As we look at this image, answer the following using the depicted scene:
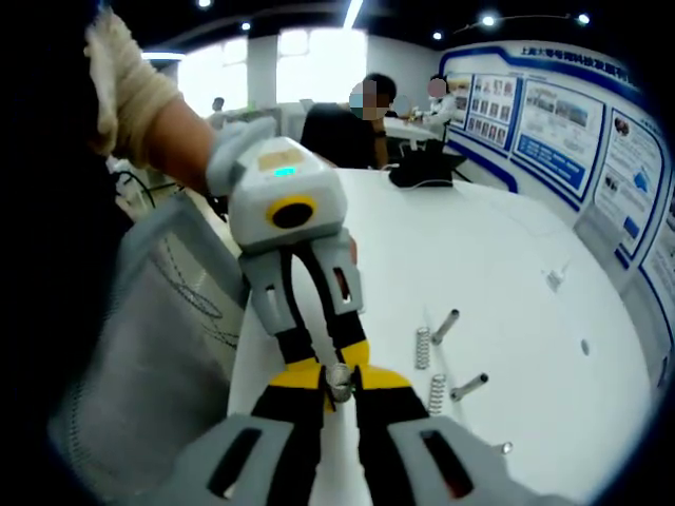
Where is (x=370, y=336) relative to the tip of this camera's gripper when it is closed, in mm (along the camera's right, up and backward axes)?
(31, -28, -124)

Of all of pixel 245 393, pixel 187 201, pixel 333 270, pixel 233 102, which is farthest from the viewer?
pixel 233 102

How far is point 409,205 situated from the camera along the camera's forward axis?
0.506 m

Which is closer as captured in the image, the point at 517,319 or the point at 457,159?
the point at 517,319

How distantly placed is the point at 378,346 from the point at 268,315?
14.8 centimetres

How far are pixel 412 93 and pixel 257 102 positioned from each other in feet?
10.290

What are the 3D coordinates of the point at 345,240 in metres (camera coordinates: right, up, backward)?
(0.003, 0.015, -0.166)

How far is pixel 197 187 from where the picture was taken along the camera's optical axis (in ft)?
0.701

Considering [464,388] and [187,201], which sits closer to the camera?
[464,388]

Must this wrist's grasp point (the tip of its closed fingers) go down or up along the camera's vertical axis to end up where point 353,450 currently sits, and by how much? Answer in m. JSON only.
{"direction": "down", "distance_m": 0.116}

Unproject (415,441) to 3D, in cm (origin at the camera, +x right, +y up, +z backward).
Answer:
(2.1, -5.1, -4.4)

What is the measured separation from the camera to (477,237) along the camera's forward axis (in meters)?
0.425

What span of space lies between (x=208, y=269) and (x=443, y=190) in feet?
2.127

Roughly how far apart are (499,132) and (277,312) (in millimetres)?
3378

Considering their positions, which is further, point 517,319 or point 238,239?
point 517,319

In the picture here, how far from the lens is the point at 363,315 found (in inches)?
10.68

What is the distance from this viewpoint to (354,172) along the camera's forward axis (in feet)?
2.144

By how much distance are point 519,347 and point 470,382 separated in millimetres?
147

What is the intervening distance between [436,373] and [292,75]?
15.757 feet

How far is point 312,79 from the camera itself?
319.3cm

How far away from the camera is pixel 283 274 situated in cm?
15.3

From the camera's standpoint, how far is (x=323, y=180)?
0.360ft

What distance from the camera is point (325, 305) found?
16.0cm

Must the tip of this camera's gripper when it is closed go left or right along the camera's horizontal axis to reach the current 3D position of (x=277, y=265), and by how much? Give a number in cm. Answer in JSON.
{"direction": "left", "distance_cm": 4.9}

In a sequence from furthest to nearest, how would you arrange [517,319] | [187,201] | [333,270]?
1. [517,319]
2. [187,201]
3. [333,270]

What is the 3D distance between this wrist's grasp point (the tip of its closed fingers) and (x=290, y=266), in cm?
8.2

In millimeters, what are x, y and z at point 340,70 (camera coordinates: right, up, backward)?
(-22, 3659, -3095)
